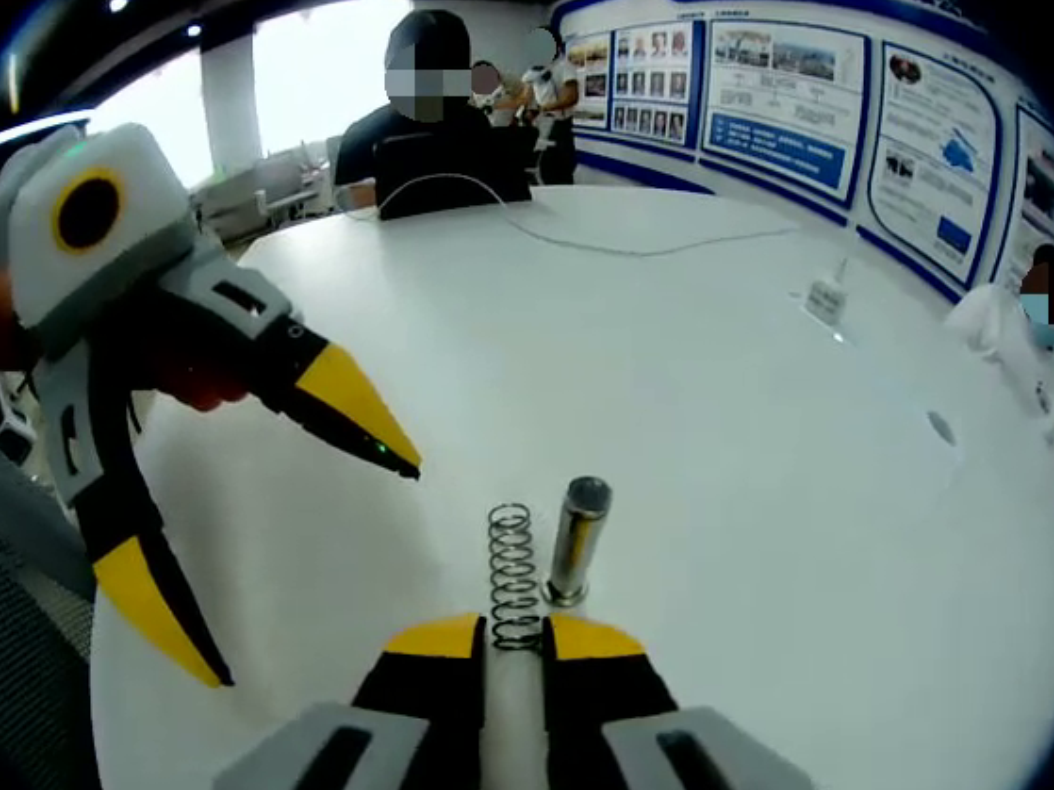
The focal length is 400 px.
To fit around the spring, the fingers should spread 0.017 m.
Between the pin and the spring, the one more in the foreground is the pin.
